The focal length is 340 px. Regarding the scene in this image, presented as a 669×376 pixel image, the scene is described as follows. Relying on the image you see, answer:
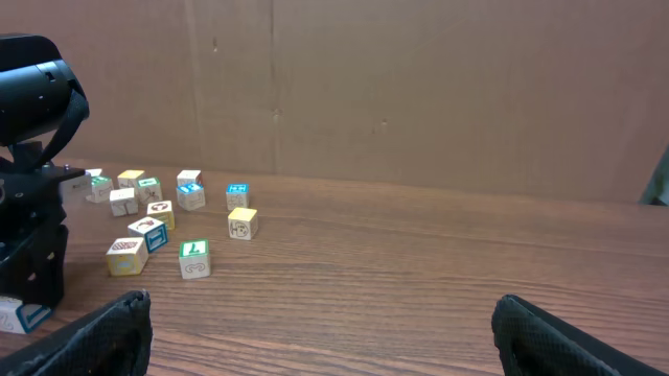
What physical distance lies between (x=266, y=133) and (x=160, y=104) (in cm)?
20.2

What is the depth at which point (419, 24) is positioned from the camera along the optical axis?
516 mm

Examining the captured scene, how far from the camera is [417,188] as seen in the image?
62.0 cm

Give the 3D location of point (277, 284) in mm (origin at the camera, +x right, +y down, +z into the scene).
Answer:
(-60, 108, 375)

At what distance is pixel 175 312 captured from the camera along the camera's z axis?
333 millimetres

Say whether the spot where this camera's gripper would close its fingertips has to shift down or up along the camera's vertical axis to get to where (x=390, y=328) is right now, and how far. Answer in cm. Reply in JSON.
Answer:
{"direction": "down", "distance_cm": 10.2}

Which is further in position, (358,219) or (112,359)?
(358,219)

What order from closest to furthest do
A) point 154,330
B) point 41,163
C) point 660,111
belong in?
point 41,163 → point 154,330 → point 660,111

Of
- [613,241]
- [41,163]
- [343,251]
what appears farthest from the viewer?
[613,241]

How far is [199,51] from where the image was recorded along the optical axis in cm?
57.0

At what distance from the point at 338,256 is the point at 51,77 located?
12.77 inches

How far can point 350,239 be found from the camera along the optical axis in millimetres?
460

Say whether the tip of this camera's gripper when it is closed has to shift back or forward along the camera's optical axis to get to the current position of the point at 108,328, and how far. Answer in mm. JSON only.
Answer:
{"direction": "back", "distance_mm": 18}

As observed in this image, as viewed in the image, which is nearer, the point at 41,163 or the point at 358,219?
the point at 41,163

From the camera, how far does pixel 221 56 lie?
570 mm

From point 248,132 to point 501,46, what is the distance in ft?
1.449

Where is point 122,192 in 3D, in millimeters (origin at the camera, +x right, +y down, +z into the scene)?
(-303, 9, 489)

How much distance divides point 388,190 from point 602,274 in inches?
12.52

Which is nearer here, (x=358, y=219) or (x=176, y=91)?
(x=358, y=219)

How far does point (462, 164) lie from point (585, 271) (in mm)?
249

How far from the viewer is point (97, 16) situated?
0.564 metres

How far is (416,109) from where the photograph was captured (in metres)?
0.571

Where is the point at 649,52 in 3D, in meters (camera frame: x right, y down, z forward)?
(0.470, -0.198, 0.498)

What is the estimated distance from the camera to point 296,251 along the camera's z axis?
1.413 ft

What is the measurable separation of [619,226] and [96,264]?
2.431ft

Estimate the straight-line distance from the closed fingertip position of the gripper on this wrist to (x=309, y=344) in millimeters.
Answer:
238

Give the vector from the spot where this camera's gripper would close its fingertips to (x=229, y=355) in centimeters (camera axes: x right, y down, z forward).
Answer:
(-8.8, 11.2, 19.7)
